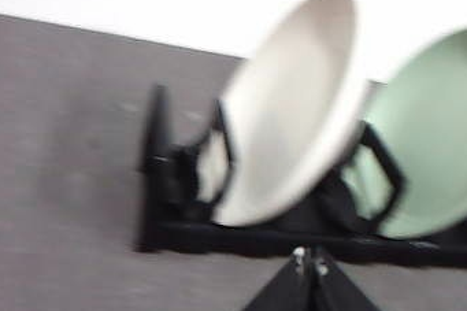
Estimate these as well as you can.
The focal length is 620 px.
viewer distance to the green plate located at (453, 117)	21.3 in
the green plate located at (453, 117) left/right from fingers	right: 4.9 in
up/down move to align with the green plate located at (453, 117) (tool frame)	down: 3.7 in
